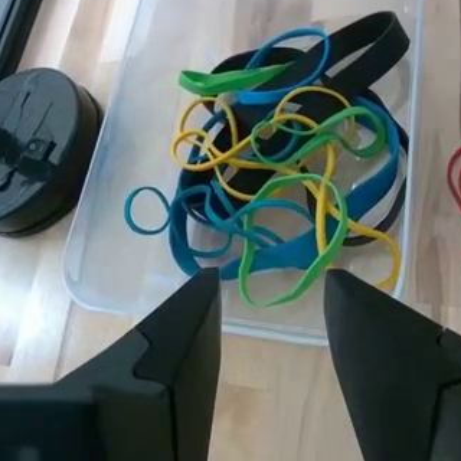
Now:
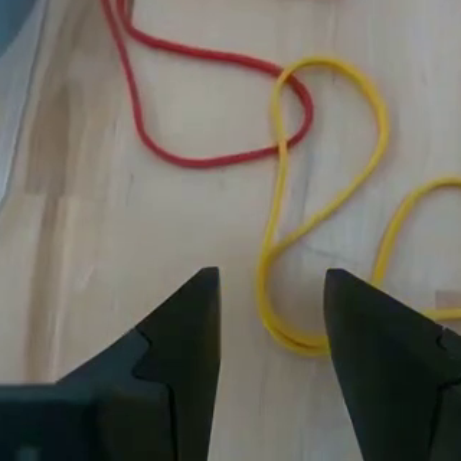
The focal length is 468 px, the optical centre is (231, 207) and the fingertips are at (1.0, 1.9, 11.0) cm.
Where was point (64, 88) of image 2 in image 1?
[433, 240]
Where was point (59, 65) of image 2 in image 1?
[427, 226]
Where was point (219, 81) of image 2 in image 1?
out of view
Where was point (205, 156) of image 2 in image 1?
out of view
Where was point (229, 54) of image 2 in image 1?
out of view
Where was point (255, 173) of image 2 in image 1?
out of view
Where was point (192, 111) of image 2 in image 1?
out of view
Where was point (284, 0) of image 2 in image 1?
out of view
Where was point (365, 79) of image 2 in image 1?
out of view
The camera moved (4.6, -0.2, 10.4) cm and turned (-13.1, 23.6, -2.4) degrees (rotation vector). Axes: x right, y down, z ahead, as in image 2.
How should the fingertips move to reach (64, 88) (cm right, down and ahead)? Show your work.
Match in image 1: (433, 240)
Lens distortion: small
Without the rotation = (433, 240) rotated by (13.1, -23.6, 2.4) degrees = (230, 137)
Shift in x = 230 - 64 = 166 px
Pixels from centre = 230 - 231 = -1 px
Depth = (focal length * move right - pixels from centre * move ahead) / shift = (468 * 4.6 - (-1) * 10.4) / 166 = (2152.8 - (-10.4)) / 166 = 2163.2 / 166 = 13.0 cm
Right of the camera = (x - centre x) * depth / focal length = (64 - 231) * 13.0 / 468 = -4.6 cm
Down from the camera = (y - centre y) * depth / focal length = (88 - 207) * 13.0 / 468 = -3.3 cm
Offset = (right, down, depth) - fingertips = (-4.6, -3.3, 13.0) - (1.0, 1.9, 11.0) = (-5.6, -5.2, 2.0) cm
If I closed now, would that point be between the fingertips? no
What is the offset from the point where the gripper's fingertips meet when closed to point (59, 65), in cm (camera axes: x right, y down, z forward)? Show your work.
Match in image 1: (427, 226)
Lens distortion: small
Without the rotation = (427, 226) rotated by (13.1, -23.6, 2.4) degrees = (226, 123)
Shift in x = 226 - 59 = 167 px
Pixels from centre = 226 - 231 = -5 px
Depth = (focal length * move right - pixels from centre * move ahead) / shift = (468 * 4.6 - (-5) * 10.4) / 167 = (2152.8 - (-52)) / 167 = 2204.8 / 167 = 13.2 cm
Right of the camera = (x - centre x) * depth / focal length = (59 - 231) * 13.2 / 468 = -4.9 cm
Down from the camera = (y - centre y) * depth / focal length = (65 - 207) * 13.2 / 468 = -4.0 cm
Offset = (right, down, depth) - fingertips = (-4.9, -4.0, 13.2) - (1.0, 1.9, 11.0) = (-5.9, -5.9, 2.2) cm
If I closed now, would that point be between the fingertips? no
